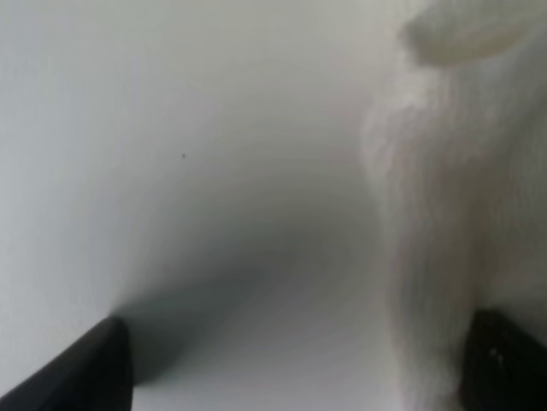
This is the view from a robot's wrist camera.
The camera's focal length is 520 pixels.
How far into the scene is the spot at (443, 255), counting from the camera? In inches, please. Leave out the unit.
4.5
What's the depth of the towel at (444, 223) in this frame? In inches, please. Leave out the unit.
4.4
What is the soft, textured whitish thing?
It looks like a piece of cloth, possibly a towel.
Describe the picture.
A blurry close-up shows a pale, smooth surface with a whitish cloth on the right and dark gripper fingertips at the bottom corners.
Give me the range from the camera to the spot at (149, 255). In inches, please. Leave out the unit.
4.5
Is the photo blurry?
Yes, it's quite blurry.
